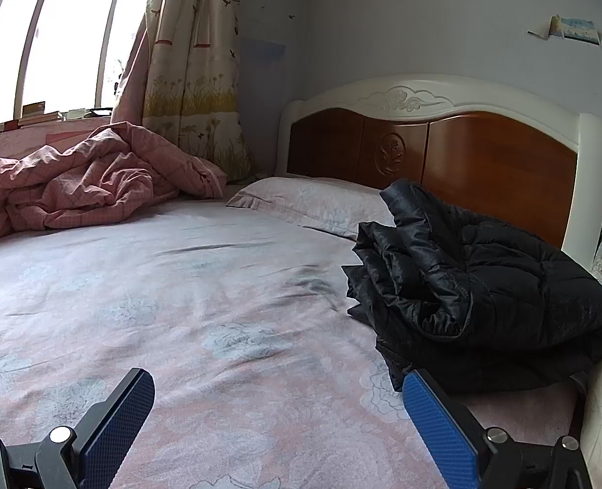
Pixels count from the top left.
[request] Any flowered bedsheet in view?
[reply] yep
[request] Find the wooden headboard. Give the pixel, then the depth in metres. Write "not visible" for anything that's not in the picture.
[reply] (451, 150), 0.80m
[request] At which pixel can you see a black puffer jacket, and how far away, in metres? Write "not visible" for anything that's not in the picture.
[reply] (485, 292), 0.17m
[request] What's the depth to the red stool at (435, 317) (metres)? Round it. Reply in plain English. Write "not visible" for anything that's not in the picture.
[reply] not visible
